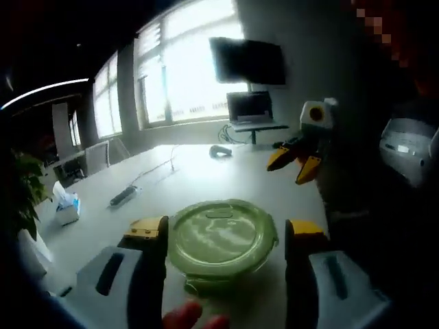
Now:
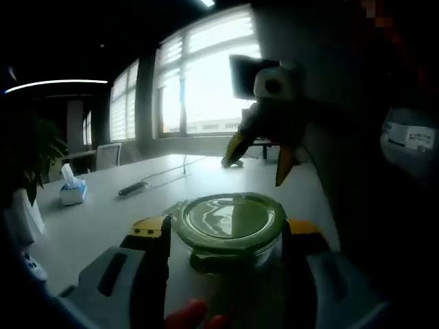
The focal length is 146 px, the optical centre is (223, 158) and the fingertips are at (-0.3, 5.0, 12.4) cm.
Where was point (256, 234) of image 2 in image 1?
[246, 254]
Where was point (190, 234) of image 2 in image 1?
[182, 259]
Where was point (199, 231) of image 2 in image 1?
[190, 256]
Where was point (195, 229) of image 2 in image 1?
[187, 255]
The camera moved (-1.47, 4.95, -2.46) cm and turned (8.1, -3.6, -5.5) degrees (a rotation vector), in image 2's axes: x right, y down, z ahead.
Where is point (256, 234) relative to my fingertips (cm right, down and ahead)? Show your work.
In image 1: (246, 254)
Lens distortion: too large to triangulate
Depth ≈ 15.2 cm
Right of the camera ≈ 3.8 cm
Down from the camera ≈ 8.8 cm
From the fingertips = (right, down, depth) - fingertips = (3.8, 8.8, 15.2) - (-0.3, 5.0, 12.4) = (4.1, 3.8, 2.8) cm
Between the fingers? no
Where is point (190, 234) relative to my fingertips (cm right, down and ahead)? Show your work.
In image 1: (182, 259)
Lens distortion: too large to triangulate
Depth ≈ 15.2 cm
Right of the camera ≈ -3.9 cm
Down from the camera ≈ 8.9 cm
From the fingertips = (right, down, depth) - fingertips = (-3.9, 8.9, 15.2) - (-0.3, 5.0, 12.4) = (-3.6, 3.9, 2.8) cm
Between the fingers? no
